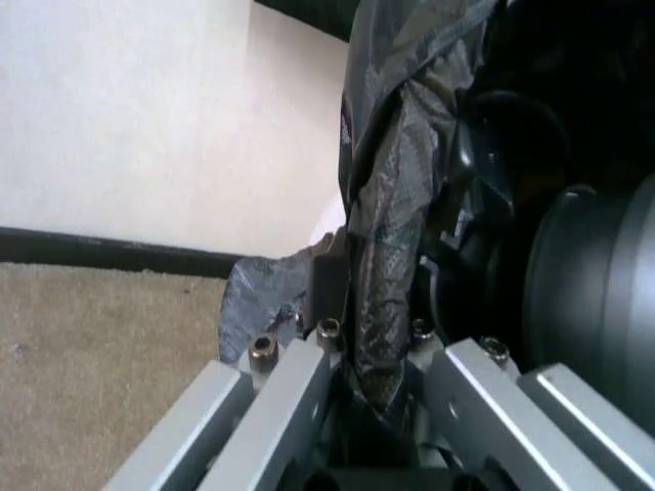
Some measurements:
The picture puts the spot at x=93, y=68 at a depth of 42 cm.
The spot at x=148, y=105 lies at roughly 46 cm from the camera.
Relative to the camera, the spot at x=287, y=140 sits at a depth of 54 cm.
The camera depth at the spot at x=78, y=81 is 43 cm.
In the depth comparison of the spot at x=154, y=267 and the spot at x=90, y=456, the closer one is the spot at x=90, y=456.
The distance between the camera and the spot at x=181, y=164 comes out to 52 cm.
